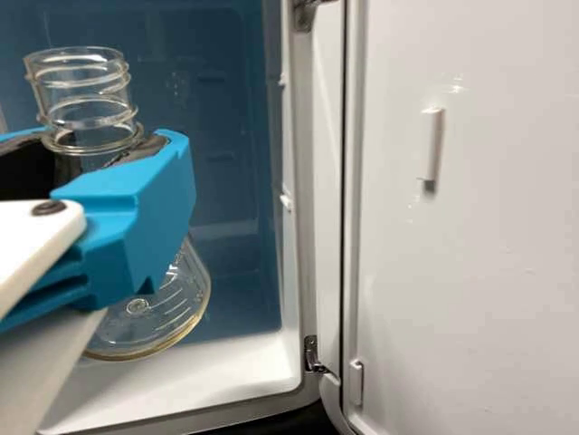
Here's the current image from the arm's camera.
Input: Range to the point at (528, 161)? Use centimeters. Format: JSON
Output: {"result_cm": 16.1}
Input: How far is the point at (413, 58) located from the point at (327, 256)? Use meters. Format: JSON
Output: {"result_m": 0.140}
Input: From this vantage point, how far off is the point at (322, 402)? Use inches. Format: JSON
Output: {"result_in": 13.7}
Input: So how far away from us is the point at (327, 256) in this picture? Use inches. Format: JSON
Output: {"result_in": 11.0}
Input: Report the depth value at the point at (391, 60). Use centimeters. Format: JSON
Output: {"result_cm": 20.3}
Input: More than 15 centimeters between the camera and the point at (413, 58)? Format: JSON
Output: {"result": true}
